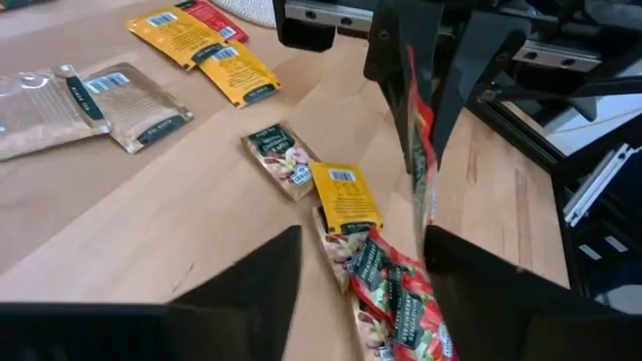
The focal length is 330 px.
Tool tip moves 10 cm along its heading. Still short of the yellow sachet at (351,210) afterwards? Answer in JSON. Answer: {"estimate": true}
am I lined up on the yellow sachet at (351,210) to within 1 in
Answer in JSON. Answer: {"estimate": false}
